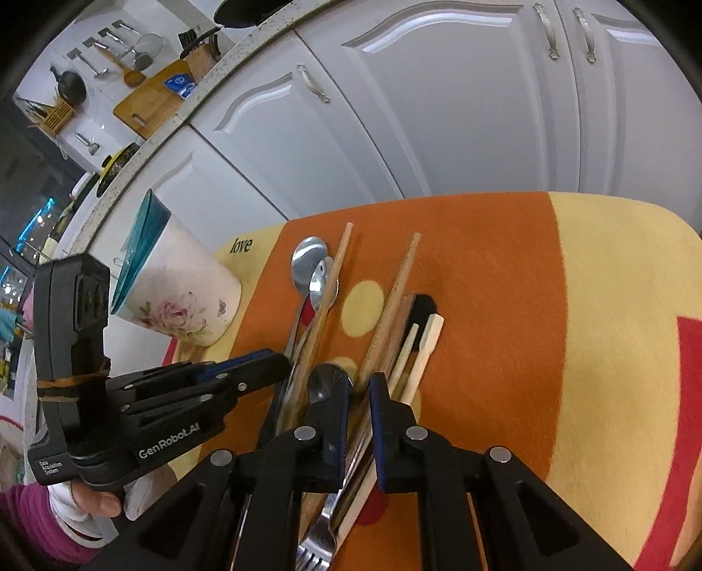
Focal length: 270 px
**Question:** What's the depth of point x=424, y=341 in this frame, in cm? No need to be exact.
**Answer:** Estimated at 14 cm.

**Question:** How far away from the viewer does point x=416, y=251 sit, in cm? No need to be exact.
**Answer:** That's 18 cm.

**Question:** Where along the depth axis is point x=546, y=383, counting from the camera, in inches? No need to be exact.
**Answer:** Close to 4 in.

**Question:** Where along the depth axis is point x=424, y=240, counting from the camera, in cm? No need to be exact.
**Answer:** 18 cm from the camera.

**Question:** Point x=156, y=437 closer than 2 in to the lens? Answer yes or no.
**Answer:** No.

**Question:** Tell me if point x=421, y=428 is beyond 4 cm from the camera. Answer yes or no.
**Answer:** Yes.

